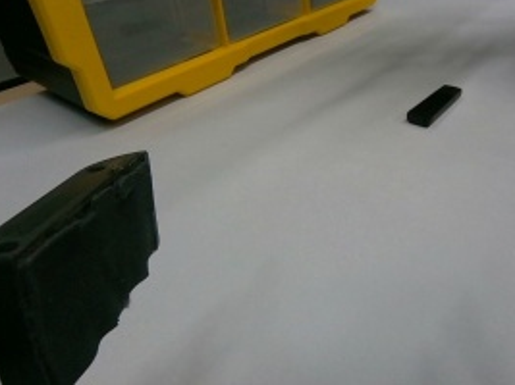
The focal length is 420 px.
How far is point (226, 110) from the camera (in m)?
0.337
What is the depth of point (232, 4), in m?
0.386
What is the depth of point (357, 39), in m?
0.467
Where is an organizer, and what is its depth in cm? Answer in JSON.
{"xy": [135, 18], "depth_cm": 31.8}
